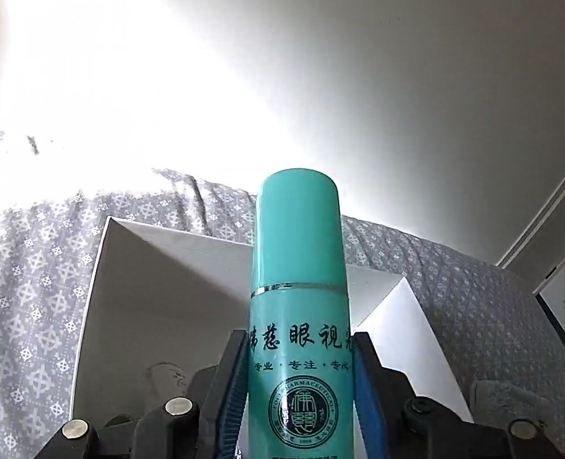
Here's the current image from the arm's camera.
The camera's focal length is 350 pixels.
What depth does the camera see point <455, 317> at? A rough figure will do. Estimated at 55 cm.
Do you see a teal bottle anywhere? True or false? True
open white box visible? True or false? True
